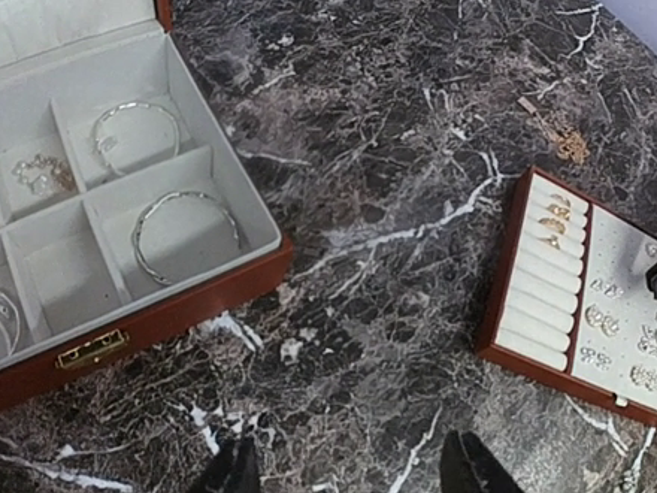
Operator: is the box at pixel (x=99, y=350) more right than the gripper fingers
Robot: No
Operator: Estimate how much forward motion is left before the fingertips come level with the box at pixel (x=99, y=350). Answer in metres.
Robot: 0.104
